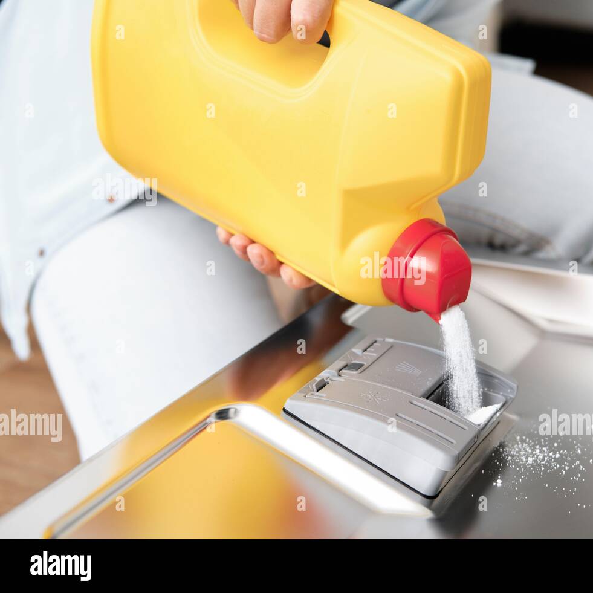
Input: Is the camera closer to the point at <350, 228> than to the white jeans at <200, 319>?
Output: yes
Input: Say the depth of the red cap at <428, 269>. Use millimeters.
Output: 799 millimeters
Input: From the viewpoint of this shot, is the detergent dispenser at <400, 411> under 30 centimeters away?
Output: no
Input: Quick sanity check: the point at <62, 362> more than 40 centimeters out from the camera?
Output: yes
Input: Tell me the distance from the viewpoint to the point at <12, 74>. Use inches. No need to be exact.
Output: 43 inches
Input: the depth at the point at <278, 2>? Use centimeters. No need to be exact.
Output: 82 centimeters
